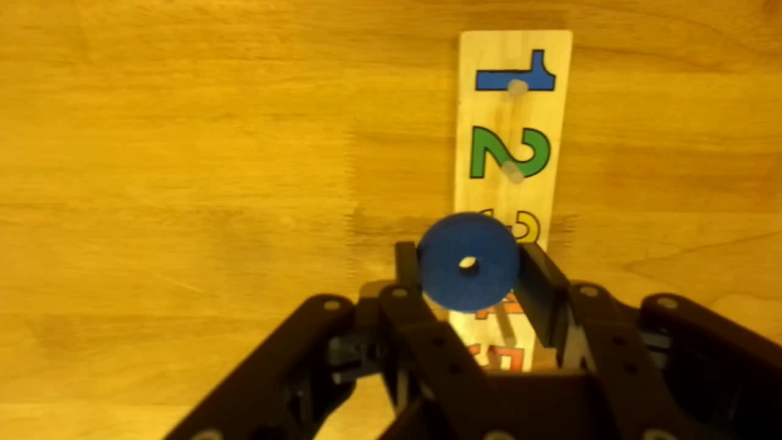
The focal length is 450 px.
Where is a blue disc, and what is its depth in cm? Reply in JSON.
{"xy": [468, 288], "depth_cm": 16.5}
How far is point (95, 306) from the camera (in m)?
0.294
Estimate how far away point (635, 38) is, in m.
0.224
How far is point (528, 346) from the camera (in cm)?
28.9
